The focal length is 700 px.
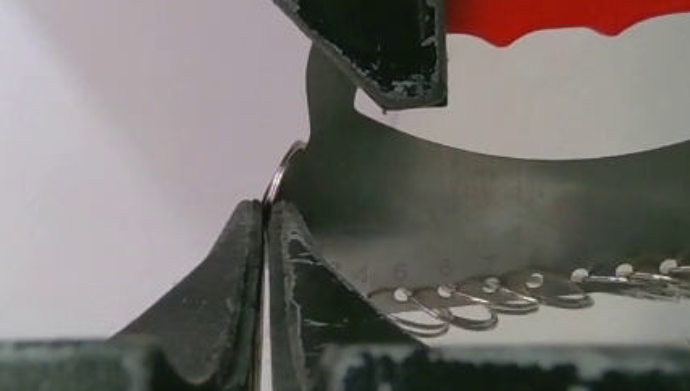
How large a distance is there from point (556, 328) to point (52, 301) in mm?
477

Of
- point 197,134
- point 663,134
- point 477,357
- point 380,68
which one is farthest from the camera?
point 197,134

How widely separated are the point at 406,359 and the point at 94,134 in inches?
29.85

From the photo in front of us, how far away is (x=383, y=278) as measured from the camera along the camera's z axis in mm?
160

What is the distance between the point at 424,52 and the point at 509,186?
45 millimetres

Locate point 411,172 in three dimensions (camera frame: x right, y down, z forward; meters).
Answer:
(0.014, -0.005, 0.155)

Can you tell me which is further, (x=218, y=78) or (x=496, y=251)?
(x=218, y=78)

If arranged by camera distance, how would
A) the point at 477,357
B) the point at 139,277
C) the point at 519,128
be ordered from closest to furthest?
the point at 477,357 → the point at 519,128 → the point at 139,277

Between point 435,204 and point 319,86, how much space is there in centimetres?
3.8

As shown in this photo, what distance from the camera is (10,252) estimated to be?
684 mm

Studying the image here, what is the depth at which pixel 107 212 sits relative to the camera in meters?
0.729

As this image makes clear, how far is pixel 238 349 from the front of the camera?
3.05 inches

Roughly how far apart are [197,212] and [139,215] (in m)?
0.064

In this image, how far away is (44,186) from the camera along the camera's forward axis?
0.707 meters

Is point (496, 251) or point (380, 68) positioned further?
point (496, 251)

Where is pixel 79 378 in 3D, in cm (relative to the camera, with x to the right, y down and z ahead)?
(-1.3, 0.9, 3.3)

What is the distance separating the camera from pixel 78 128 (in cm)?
73.0

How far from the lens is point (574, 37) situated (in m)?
0.579

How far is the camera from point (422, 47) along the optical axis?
129 mm

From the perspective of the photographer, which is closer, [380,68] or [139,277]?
[380,68]

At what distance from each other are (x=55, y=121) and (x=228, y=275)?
2.278 ft

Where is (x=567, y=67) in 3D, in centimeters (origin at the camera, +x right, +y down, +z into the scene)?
(18.1, -10.6, 58.1)

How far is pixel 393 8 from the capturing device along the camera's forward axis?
0.411ft
